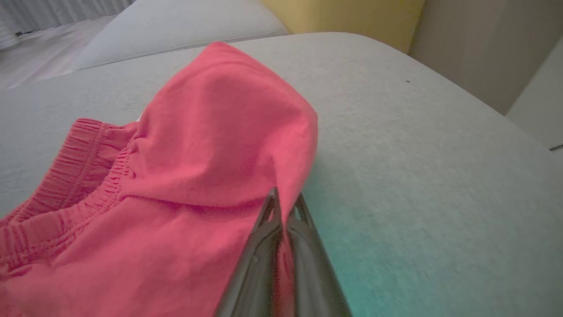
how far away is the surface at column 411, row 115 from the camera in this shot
Roughly 205 millimeters from the viewpoint.
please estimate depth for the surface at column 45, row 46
Somewhere near 1766 millimeters.
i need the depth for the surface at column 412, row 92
Roughly 235 millimeters from the viewpoint.
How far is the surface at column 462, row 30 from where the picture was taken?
Estimated at 449 millimeters.
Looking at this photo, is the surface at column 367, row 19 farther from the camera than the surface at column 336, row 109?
Yes.
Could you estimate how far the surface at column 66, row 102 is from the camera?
That's 232 millimeters.
